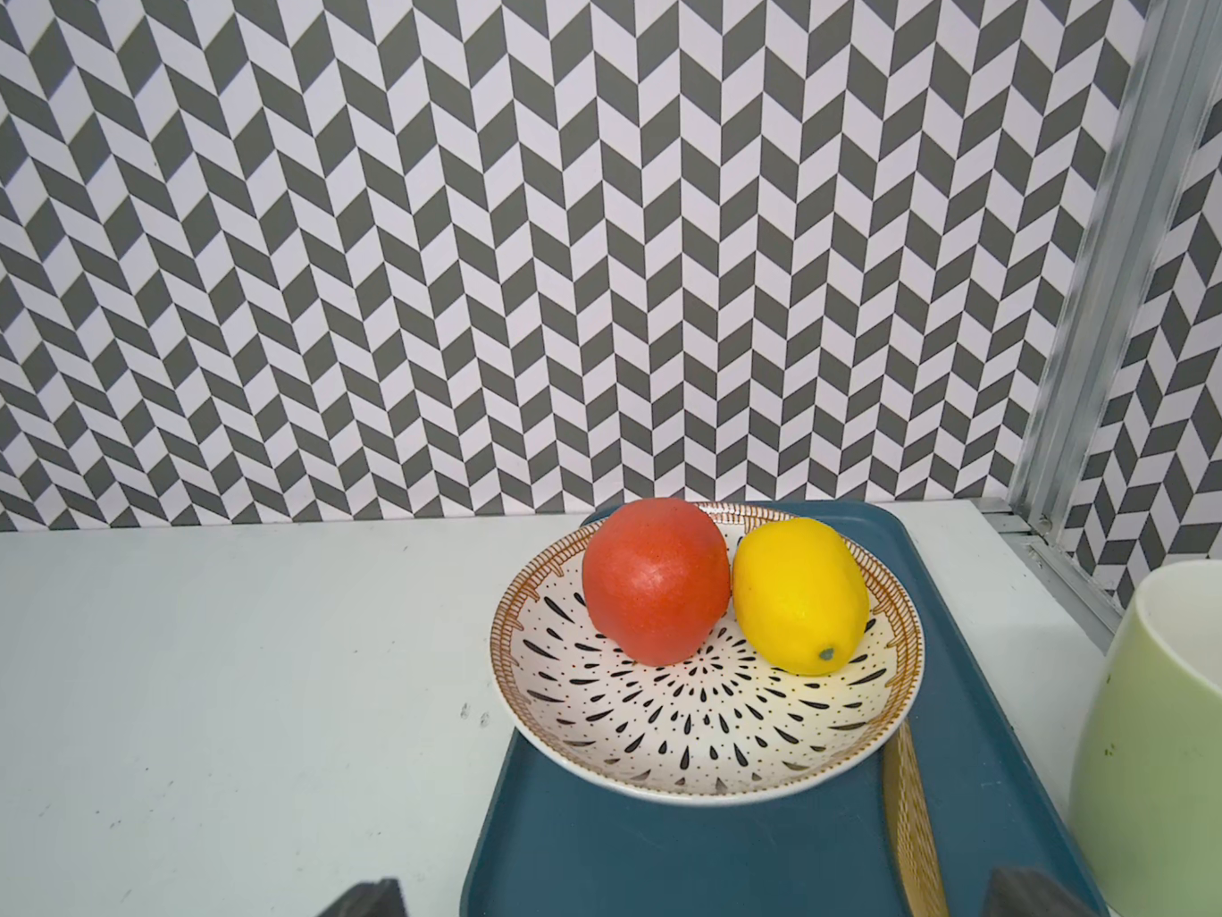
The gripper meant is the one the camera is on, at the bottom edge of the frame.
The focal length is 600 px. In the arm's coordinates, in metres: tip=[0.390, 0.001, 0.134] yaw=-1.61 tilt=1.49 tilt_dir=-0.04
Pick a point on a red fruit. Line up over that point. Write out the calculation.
Red fruit: at (654, 593)
Going straight down, the gripper lands: below the image
Offset right in the image ≈ 0.010 m
Offset up in the image ≈ 0.156 m
Image right, in the arm's axes = (cos(yaw), sin(yaw)) = (cos(-1.61), sin(-1.61)) = (-0.039, -0.999)
Image up, in the arm's axes = (-sin(yaw), cos(yaw)) = (0.999, -0.039)
Move = offset right * image right + offset up * image up = 0.010 * (-0.039, -0.999) + 0.156 * (0.999, -0.039) = (0.155, -0.016) m
New position = tip + move = (0.390, 0.001) + (0.155, -0.016) = (0.545, -0.015) m
Distance to move = sqrt(0.155^2 + (-0.016)^2) = 0.156 m
Lined up already (within 0.02 m)? 0.156 >= 0.02, so no
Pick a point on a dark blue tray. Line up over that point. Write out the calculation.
Dark blue tray: at (677, 904)
Going straight down, the gripper lands: below the image
Offset right in the image ≈ 0.013 m
Offset up in the image ≈ 0.066 m
Image right, in the arm's axes = (cos(yaw), sin(yaw)) = (cos(-1.61), sin(-1.61)) = (-0.039, -0.999)
Image up, in the arm's axes = (-sin(yaw), cos(yaw)) = (0.999, -0.039)
Move = offset right * image right + offset up * image up = 0.013 * (-0.039, -0.999) + 0.066 * (0.999, -0.039) = (0.065, -0.016) m
New position = tip + move = (0.390, 0.001) + (0.065, -0.016) = (0.455, -0.015) m
Distance to move = sqrt(0.065^2 + (-0.016)^2) = 0.067 m
Lined up already (within 0.02 m)? 0.067 >= 0.02, so no
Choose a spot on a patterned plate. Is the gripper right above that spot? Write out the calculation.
Patterned plate: at (704, 726)
Going straight down, the gripper lands: below the image
Offset right in the image ≈ 0.029 m
Offset up in the image ≈ 0.123 m
Image right, in the arm's axes = (cos(yaw), sin(yaw)) = (cos(-1.61), sin(-1.61)) = (-0.039, -0.999)
Image up, in the arm's axes = (-sin(yaw), cos(yaw)) = (0.999, -0.039)
Move = offset right * image right + offset up * image up = 0.029 * (-0.039, -0.999) + 0.123 * (0.999, -0.039) = (0.122, -0.034) m
New position = tip + move = (0.390, 0.001) + (0.122, -0.034) = (0.512, -0.033) m
Distance to move = sqrt(0.122^2 + (-0.034)^2) = 0.127 m
Lined up (within 0.02 m)? 0.127 >= 0.02, so no
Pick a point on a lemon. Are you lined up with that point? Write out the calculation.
Lemon: at (800, 593)
Going straight down, the gripper lands: below the image
Offset right in the image ≈ 0.070 m
Offset up in the image ≈ 0.148 m
Image right, in the arm's axes = (cos(yaw), sin(yaw)) = (cos(-1.61), sin(-1.61)) = (-0.039, -0.999)
Image up, in the arm's axes = (-sin(yaw), cos(yaw)) = (0.999, -0.039)
Move = offset right * image right + offset up * image up = 0.070 * (-0.039, -0.999) + 0.148 * (0.999, -0.039) = (0.145, -0.076) m
New position = tip + move = (0.390, 0.001) + (0.145, -0.076) = (0.535, -0.075) m
Distance to move = sqrt(0.145^2 + (-0.076)^2) = 0.164 m
Lined up (within 0.02 m)? 0.164 >= 0.02, so no
